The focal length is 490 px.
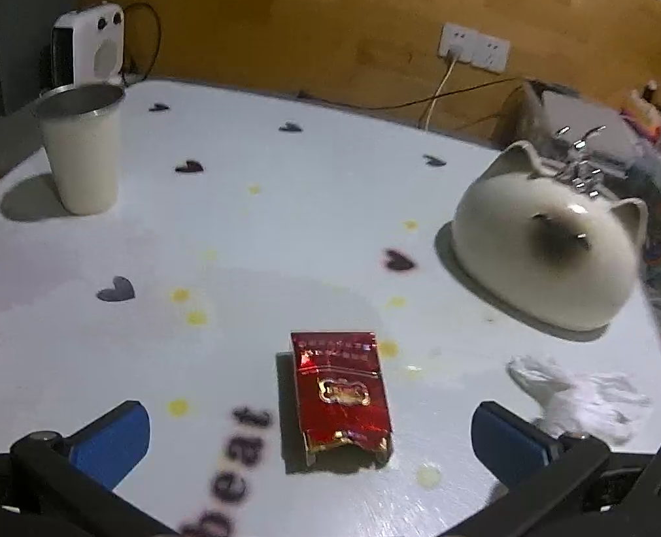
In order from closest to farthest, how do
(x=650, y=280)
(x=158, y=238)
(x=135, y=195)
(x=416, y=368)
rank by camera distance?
(x=416, y=368)
(x=158, y=238)
(x=135, y=195)
(x=650, y=280)

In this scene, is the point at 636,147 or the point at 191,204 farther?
the point at 636,147

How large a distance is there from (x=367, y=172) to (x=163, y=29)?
98.8 centimetres

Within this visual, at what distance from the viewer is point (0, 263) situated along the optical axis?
0.345 metres

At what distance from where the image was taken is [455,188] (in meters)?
0.545

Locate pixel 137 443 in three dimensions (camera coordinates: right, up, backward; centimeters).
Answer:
(-5.3, -4.8, -12.1)

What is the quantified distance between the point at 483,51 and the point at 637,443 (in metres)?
1.041

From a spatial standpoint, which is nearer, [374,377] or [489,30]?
[374,377]

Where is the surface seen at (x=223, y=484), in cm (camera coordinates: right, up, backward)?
(-5.8, -11.9, -24.7)

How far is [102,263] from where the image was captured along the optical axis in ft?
1.202

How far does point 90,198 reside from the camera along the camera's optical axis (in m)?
0.400

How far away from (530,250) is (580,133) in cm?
66.1

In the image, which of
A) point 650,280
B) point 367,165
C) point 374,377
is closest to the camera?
point 374,377

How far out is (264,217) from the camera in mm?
444

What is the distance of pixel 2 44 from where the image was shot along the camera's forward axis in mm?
906

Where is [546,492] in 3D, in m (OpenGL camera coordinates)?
(0.038, -0.038, -0.072)

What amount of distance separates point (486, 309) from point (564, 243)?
0.087 m

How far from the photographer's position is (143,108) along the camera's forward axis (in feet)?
1.975

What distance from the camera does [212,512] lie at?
233 millimetres

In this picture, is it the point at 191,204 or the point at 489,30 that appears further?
the point at 489,30

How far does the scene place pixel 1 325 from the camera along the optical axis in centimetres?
29.8

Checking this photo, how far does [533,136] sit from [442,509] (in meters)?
0.881

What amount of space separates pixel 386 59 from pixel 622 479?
1.214 m
